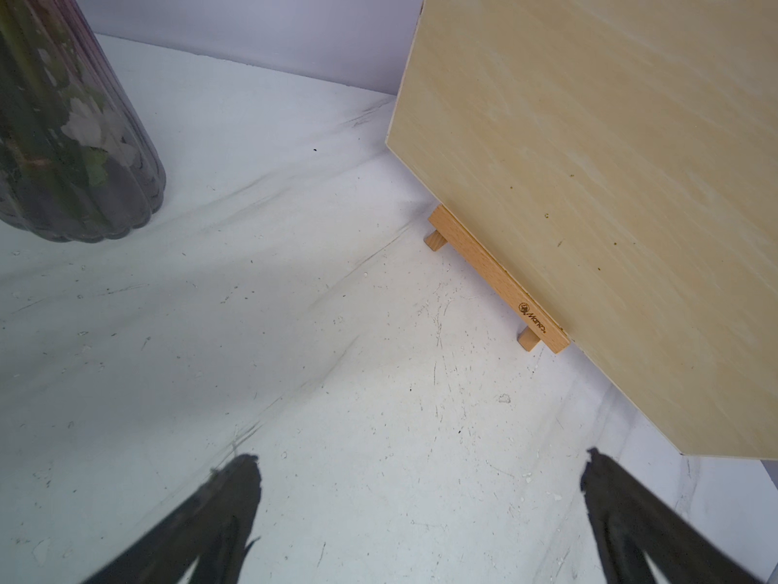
Can you tell how far the pale plywood board at [660, 153] is from the camera? [cm] No need to be exact. Format: JSON
=> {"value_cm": 20}
How far left/right must the TCP travel to sit in line with the pale plywood board at [660, 153]? [cm] No need to be exact. Format: JSON Use signs: + is right.
=> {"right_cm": 14}
Estimate the vertical offset, in the gripper's frame, from the end-effector axis to the pale plywood board at [660, 153]. [cm] No need to be exact. Format: JSON Use signs: + is up.
=> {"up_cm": 7}
